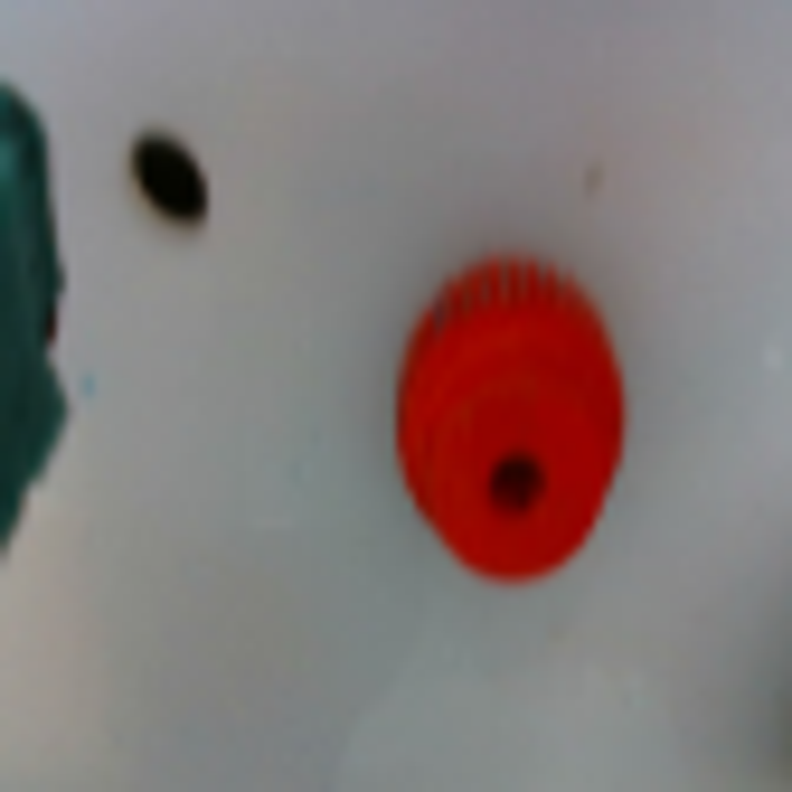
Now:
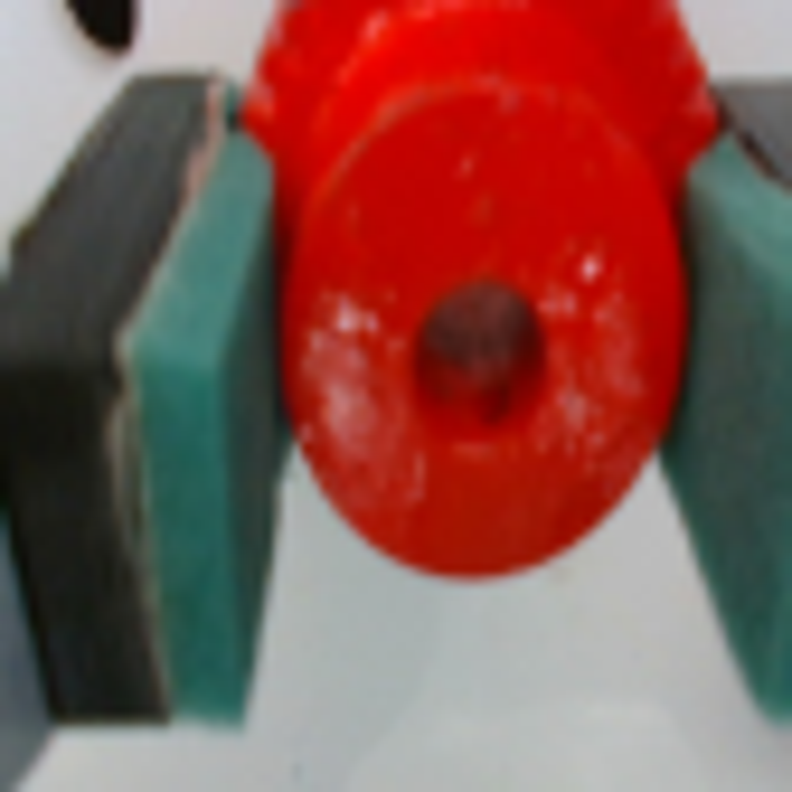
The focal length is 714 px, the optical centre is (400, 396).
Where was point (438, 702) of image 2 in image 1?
[320, 719]
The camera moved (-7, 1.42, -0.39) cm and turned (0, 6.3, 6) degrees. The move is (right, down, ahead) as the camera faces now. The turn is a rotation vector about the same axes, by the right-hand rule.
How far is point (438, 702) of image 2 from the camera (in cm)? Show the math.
Same point in image 1: (320, 719)
Lens distortion: too large to triangulate
Estimated depth ~ 30.0 cm
